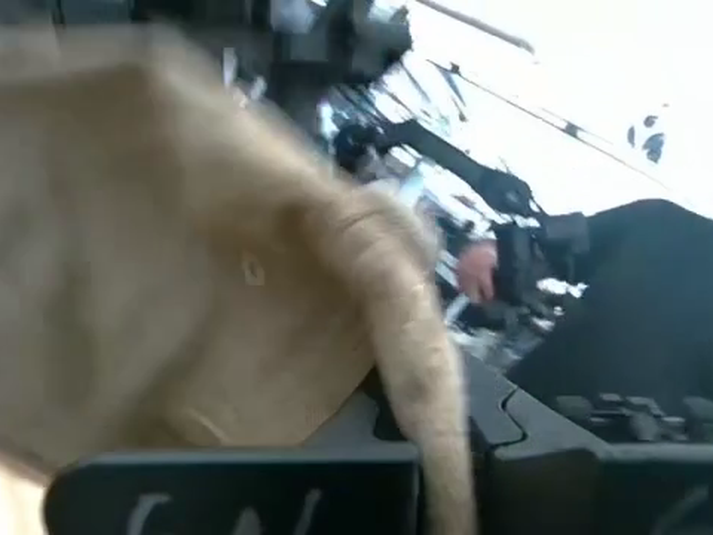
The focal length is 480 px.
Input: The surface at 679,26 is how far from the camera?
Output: 102.3 inches
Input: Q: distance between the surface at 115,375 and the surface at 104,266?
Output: 1.1 inches
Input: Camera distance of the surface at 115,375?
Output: 5.1 inches
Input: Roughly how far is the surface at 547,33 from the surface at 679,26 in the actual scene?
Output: 32.4 inches
